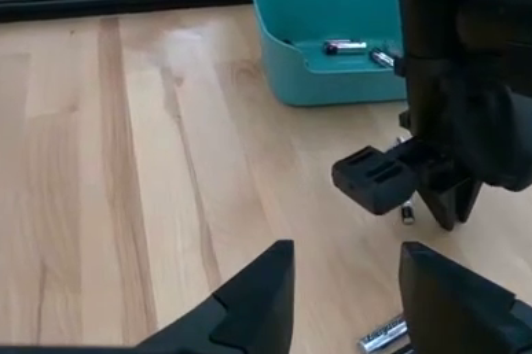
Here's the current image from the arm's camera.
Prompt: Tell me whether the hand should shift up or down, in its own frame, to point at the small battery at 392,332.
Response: down

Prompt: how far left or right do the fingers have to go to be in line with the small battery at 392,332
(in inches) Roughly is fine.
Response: 2 in to the right

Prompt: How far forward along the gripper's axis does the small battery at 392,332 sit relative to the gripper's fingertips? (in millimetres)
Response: 144 mm

